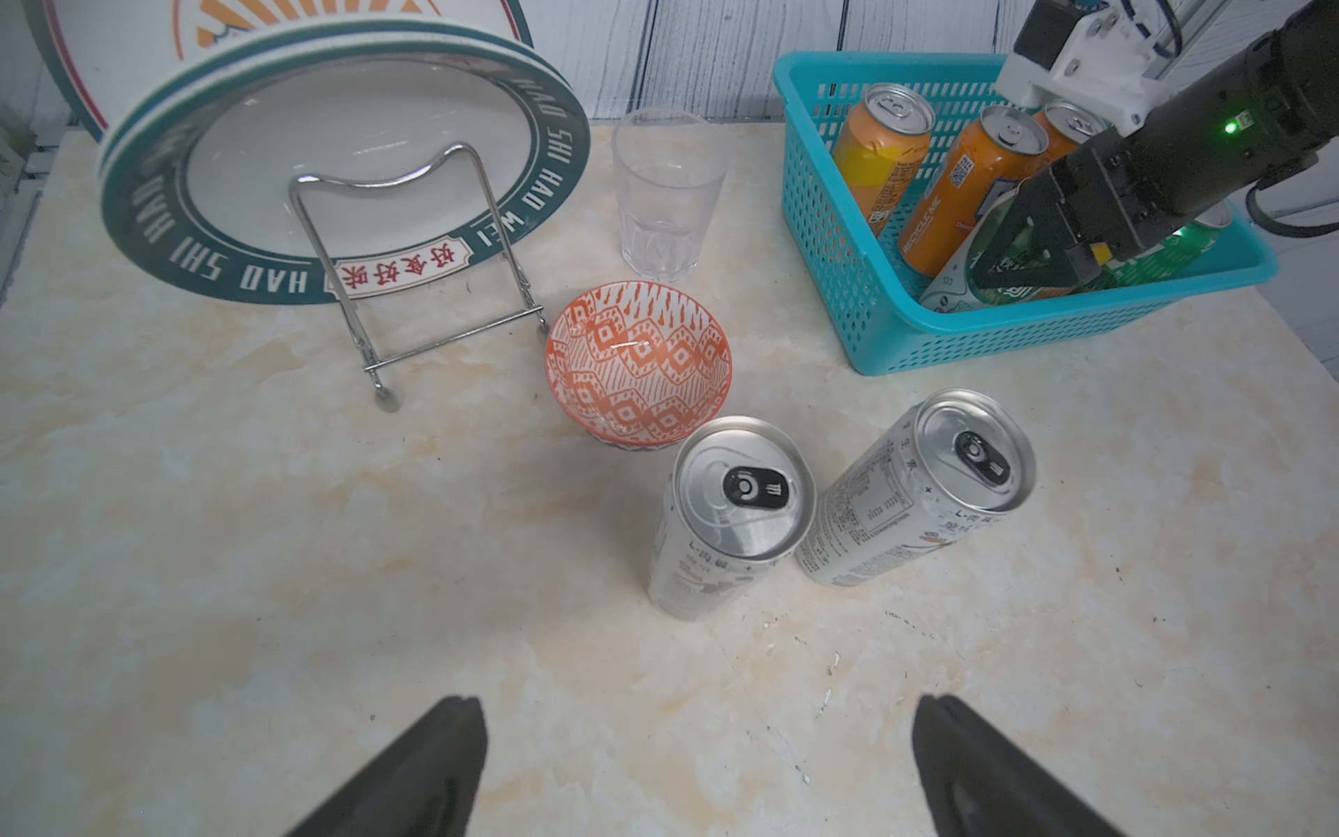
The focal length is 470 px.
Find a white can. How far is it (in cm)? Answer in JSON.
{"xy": [946, 475], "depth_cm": 18.6}
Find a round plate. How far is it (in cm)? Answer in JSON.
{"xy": [341, 100], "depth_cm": 17.8}
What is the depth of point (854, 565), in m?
0.260
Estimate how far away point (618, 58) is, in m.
0.437
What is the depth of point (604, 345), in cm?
32.7
